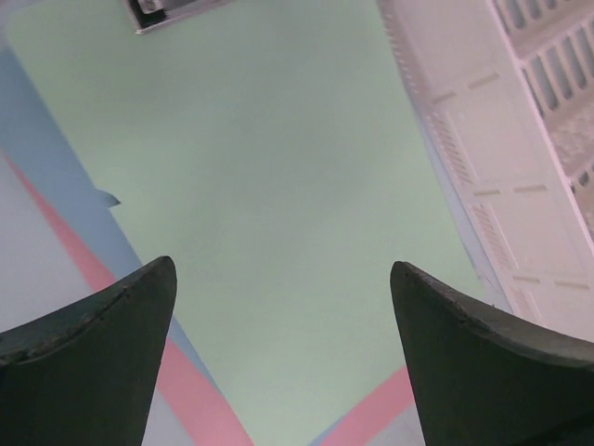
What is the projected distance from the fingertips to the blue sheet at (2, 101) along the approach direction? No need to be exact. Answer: Roughly 11 cm.
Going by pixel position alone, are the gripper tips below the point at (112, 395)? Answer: No.
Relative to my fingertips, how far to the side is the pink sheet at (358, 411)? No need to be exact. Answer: 6 cm right.
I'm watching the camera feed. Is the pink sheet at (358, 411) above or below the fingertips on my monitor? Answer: Below.
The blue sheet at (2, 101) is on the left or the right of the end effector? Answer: Left.
